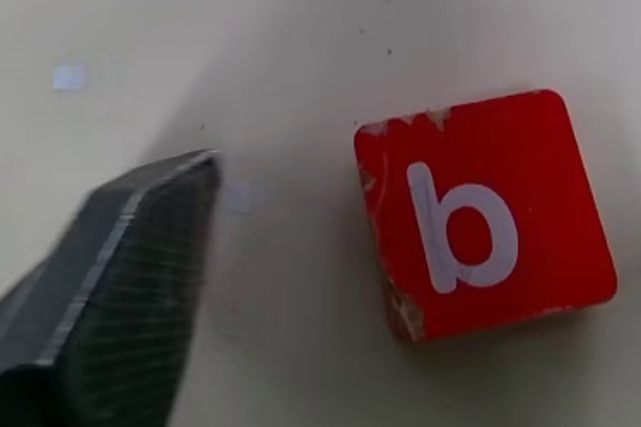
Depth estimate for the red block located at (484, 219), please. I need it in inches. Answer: 3.5 inches
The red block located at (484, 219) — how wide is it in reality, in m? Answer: 0.030 meters
